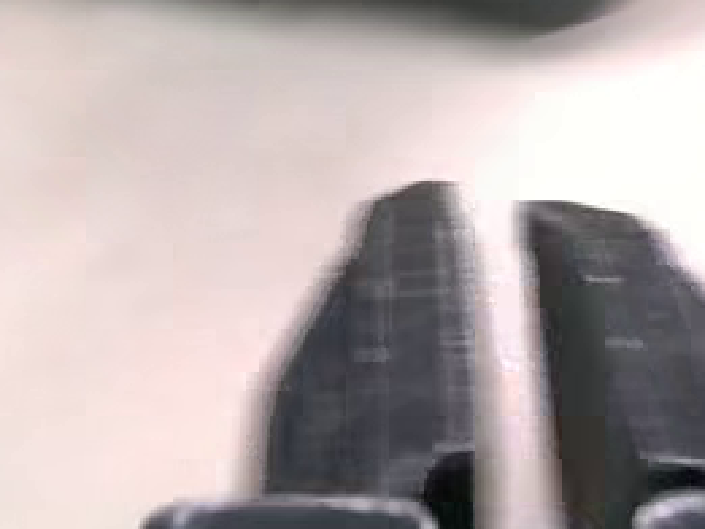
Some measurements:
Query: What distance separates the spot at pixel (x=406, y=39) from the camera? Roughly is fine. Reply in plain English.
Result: Along the camera's viewing axis, the spot at pixel (x=406, y=39) is 159mm out.
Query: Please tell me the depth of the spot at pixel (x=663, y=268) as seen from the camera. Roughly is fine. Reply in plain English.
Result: The camera sees the spot at pixel (x=663, y=268) at a depth of 83mm.
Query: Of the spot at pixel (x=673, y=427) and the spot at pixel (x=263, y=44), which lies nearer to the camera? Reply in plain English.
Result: Weighing the spot at pixel (x=673, y=427) against the spot at pixel (x=263, y=44) for camera distance, the nearer is the spot at pixel (x=673, y=427).
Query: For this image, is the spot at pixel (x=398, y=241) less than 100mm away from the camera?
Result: yes
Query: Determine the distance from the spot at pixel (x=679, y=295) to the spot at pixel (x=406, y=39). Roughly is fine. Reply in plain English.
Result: The straight-line distance between the spot at pixel (x=679, y=295) and the spot at pixel (x=406, y=39) is 89mm.
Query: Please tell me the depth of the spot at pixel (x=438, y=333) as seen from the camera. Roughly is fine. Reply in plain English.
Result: In this image, the depth of the spot at pixel (x=438, y=333) is roughly 76mm.
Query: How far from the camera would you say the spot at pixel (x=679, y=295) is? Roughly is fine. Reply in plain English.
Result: The depth of the spot at pixel (x=679, y=295) is 79mm.
